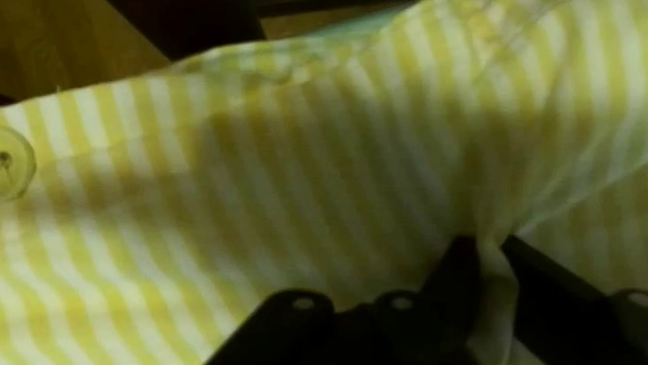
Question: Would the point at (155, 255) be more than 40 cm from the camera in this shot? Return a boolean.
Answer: False

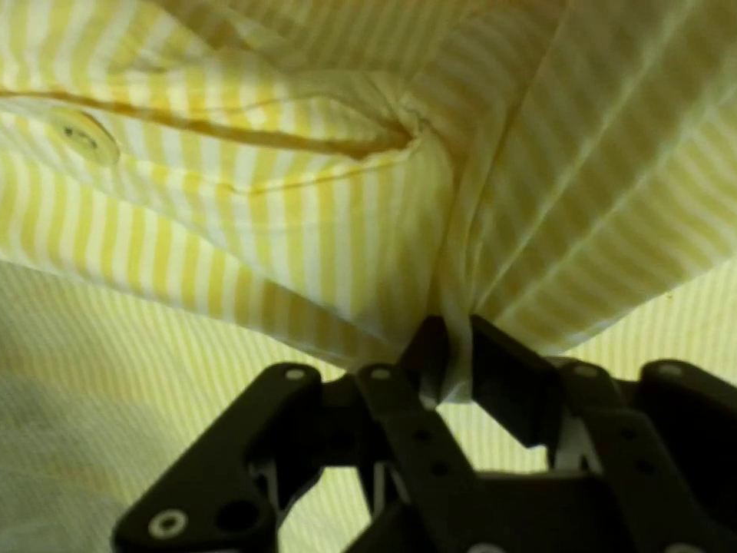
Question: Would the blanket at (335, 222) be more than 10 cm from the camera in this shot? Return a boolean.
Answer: True

